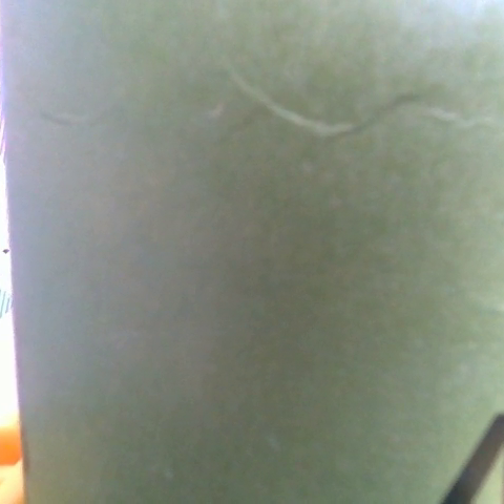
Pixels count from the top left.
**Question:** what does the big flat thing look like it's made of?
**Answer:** it looks like card or a similar sheet material, though the blur makes it hard to be sure.

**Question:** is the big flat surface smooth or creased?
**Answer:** it's mostly flat, with a wavy crease near the top.

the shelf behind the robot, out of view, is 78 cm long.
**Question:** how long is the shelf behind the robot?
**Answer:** 78 cm

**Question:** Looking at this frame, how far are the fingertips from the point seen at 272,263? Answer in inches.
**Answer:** Approximately 2.3 inches.

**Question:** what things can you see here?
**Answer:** a big greyish-green panel or cover, a dark stick-like thing at the bottom right, and something orange at the bottom left.

